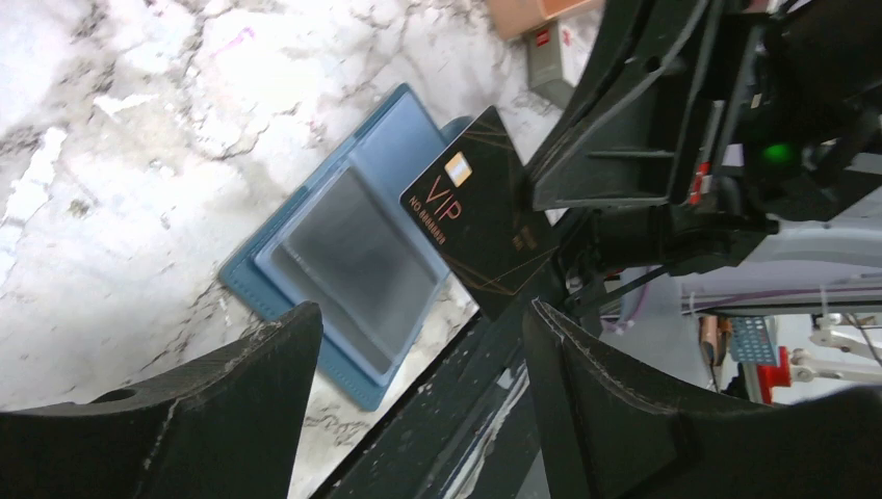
the black VIP card lateral side:
right
fingertips to the black VIP card along approach axis (mm):
47
